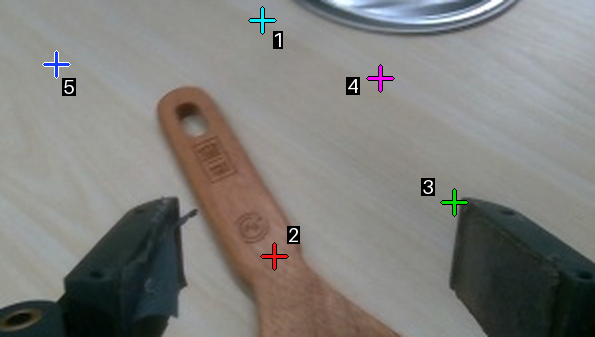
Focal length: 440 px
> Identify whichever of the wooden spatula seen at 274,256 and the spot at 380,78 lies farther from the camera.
The spot at 380,78.
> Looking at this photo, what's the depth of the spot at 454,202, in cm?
16.6 centimeters.
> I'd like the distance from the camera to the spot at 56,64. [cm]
21.1 centimeters.
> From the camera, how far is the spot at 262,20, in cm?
22.8 centimeters.
